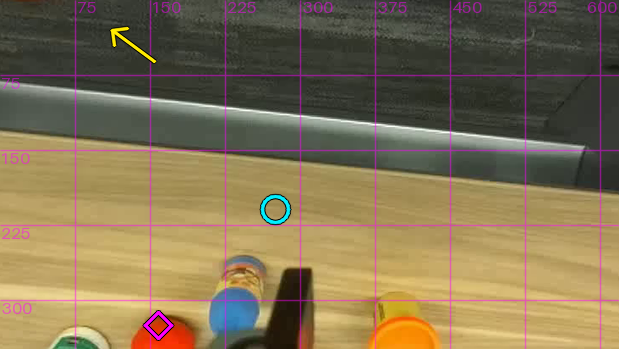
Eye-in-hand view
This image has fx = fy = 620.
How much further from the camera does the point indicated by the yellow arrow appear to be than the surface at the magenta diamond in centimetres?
91

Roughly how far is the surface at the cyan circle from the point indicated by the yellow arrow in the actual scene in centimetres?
105

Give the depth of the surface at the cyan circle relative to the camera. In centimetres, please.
46

